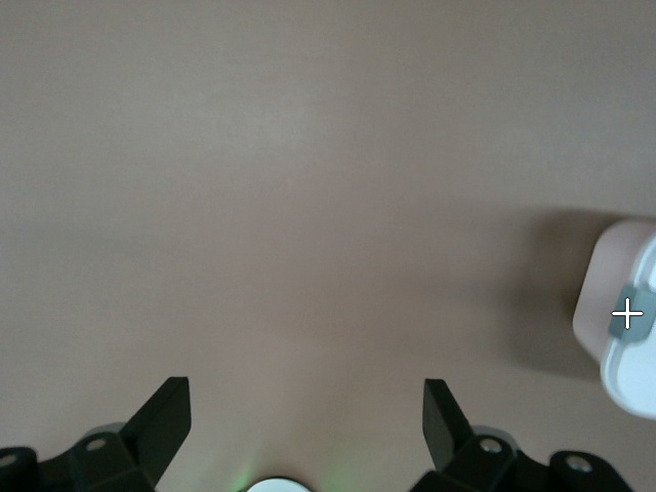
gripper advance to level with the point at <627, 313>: 26.2 centimetres
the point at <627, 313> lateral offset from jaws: 33.2 centimetres to the right
